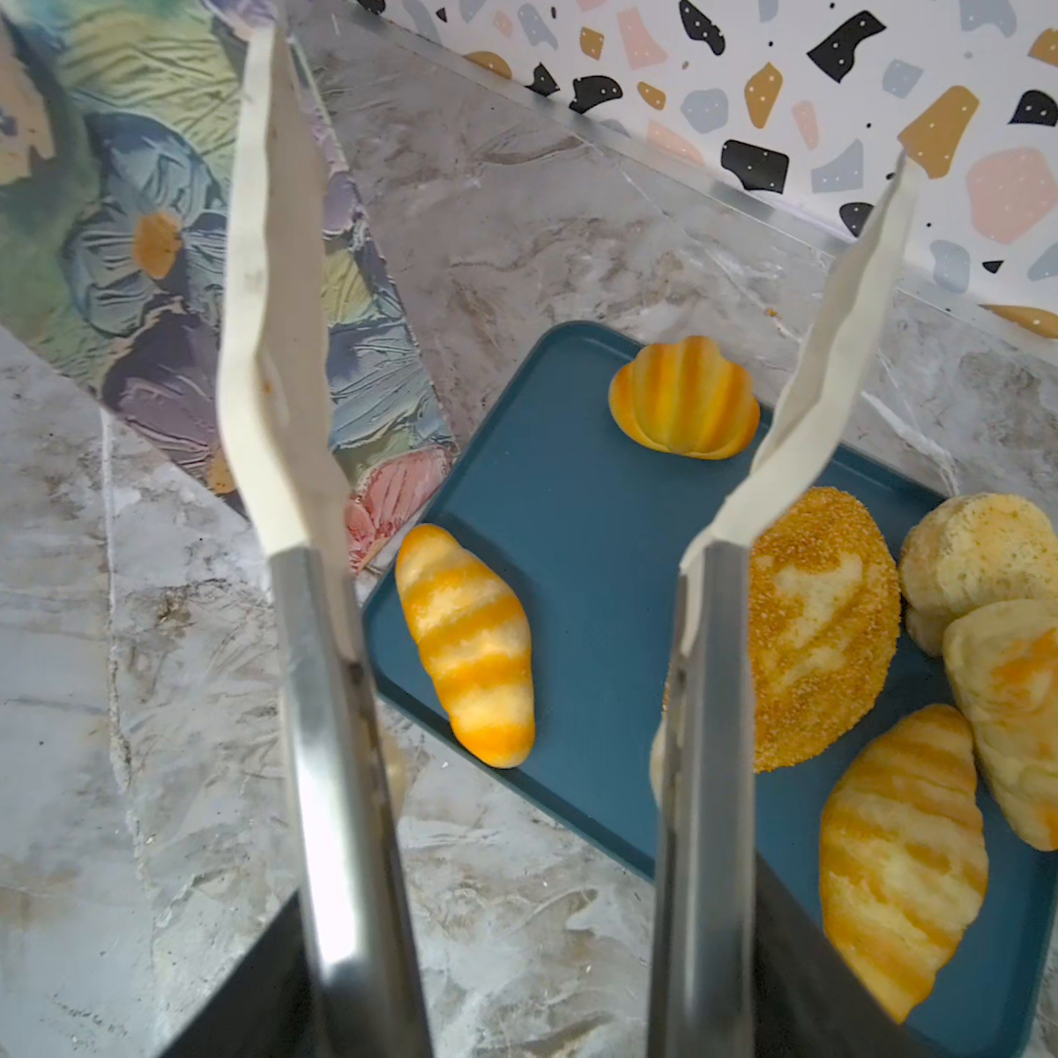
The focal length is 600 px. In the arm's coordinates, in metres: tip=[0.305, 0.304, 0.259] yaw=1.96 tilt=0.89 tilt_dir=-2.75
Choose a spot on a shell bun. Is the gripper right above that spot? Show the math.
Shell bun: pixel (682, 395)
Spot straight below the gripper: (537, 825)
Offset right in the picture: about 0.086 m
Offset up in the picture: about 0.212 m
Picture right, in the arm's axes = (cos(yaw), sin(yaw)) = (cos(1.96), sin(1.96)) = (-0.379, 0.925)
Picture up, in the arm's axes = (-sin(yaw), cos(yaw)) = (-0.925, -0.379)
Move = offset right * picture right + offset up * picture up = 0.086 * (-0.379, 0.925) + 0.212 * (-0.925, -0.379) = (-0.229, -0.001) m
Target = tip + move = (0.305, 0.304) + (-0.229, -0.001) = (0.076, 0.303) m
Distance to move = sqrt((-0.229)^2 + (-0.001)^2) = 0.229 m
Lined up (within 0.02 m)? 0.229 >= 0.02, so no
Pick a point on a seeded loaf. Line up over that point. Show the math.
Seeded loaf: pixel (821, 631)
Spot straight below the gripper: (537, 825)
Offset right in the picture: about 0.137 m
Offset up in the picture: about 0.079 m
Picture right, in the arm's axes = (cos(yaw), sin(yaw)) = (cos(1.96), sin(1.96)) = (-0.379, 0.925)
Picture up, in the arm's axes = (-sin(yaw), cos(yaw)) = (-0.925, -0.379)
Move = offset right * picture right + offset up * picture up = 0.137 * (-0.379, 0.925) + 0.079 * (-0.925, -0.379) = (-0.125, 0.097) m
Target = tip + move = (0.305, 0.304) + (-0.125, 0.097) = (0.180, 0.401) m
Distance to move = sqrt((-0.125)^2 + 0.097^2) = 0.158 m
Lined up before moving (within 0.02 m)? 0.158 >= 0.02, so no
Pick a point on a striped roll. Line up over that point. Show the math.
Striped roll: pixel (468, 642)
Spot straight below the gripper: (537, 825)
Offset right in the picture: about -0.035 m
Offset up in the picture: about 0.081 m
Picture right, in the arm's axes = (cos(yaw), sin(yaw)) = (cos(1.96), sin(1.96)) = (-0.379, 0.925)
Picture up, in the arm's axes = (-sin(yaw), cos(yaw)) = (-0.925, -0.379)
Move = offset right * picture right + offset up * picture up = -0.035 * (-0.379, 0.925) + 0.081 * (-0.925, -0.379) = (-0.062, -0.063) m
Target = tip + move = (0.305, 0.304) + (-0.062, -0.063) = (0.243, 0.241) m
Distance to move = sqrt((-0.062)^2 + (-0.063)^2) = 0.088 m
Lined up before moving (within 0.02 m)? 0.088 >= 0.02, so no
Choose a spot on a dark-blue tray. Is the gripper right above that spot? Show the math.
Dark-blue tray: pixel (578, 512)
Spot straight below the gripper: (537, 825)
Offset right in the picture: about 0.027 m
Offset up in the picture: about 0.165 m
Picture right, in the arm's axes = (cos(yaw), sin(yaw)) = (cos(1.96), sin(1.96)) = (-0.379, 0.925)
Picture up, in the arm's axes = (-sin(yaw), cos(yaw)) = (-0.925, -0.379)
Move = offset right * picture right + offset up * picture up = 0.027 * (-0.379, 0.925) + 0.165 * (-0.925, -0.379) = (-0.163, -0.038) m
Target = tip + move = (0.305, 0.304) + (-0.163, -0.038) = (0.142, 0.266) m
Distance to move = sqrt((-0.163)^2 + (-0.038)^2) = 0.167 m
Lined up (within 0.02 m)? 0.167 >= 0.02, so no
